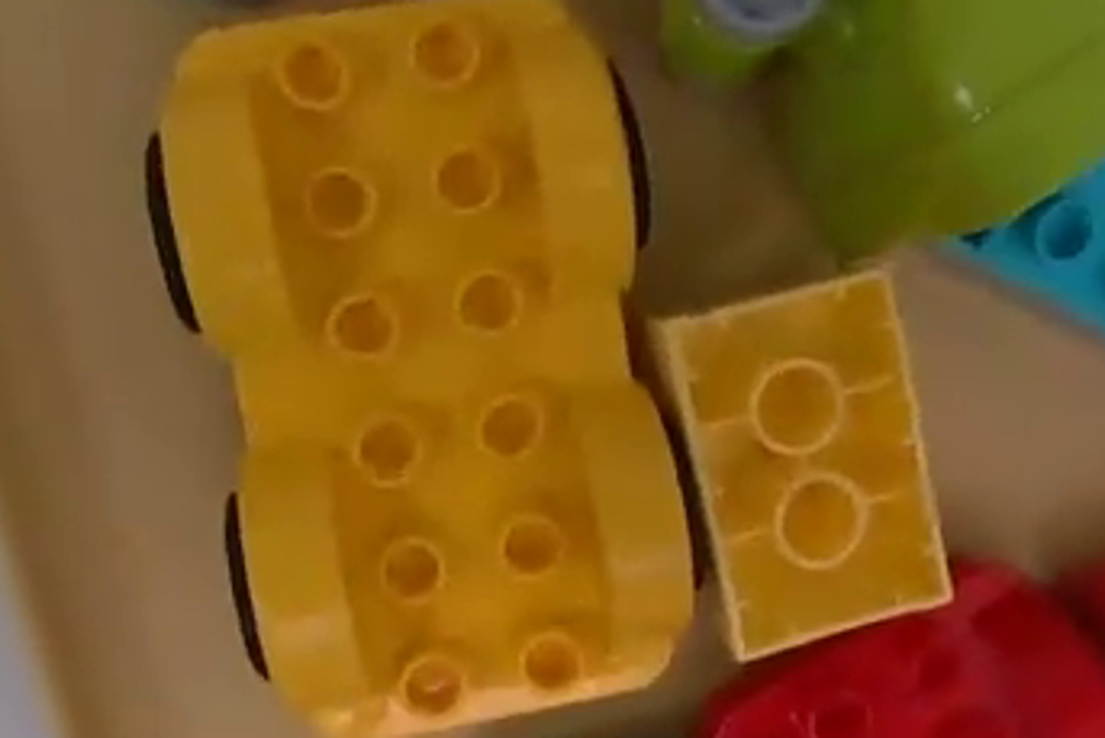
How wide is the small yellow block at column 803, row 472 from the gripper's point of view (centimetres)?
It's about 3.1 centimetres across.

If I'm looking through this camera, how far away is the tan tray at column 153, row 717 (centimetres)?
It's 18.6 centimetres away.

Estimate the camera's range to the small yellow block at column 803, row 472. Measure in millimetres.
Maybe 170 millimetres.

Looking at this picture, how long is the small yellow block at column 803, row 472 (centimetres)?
Roughly 4.7 centimetres.

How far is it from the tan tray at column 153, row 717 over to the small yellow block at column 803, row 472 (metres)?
Best guess: 0.101 metres.

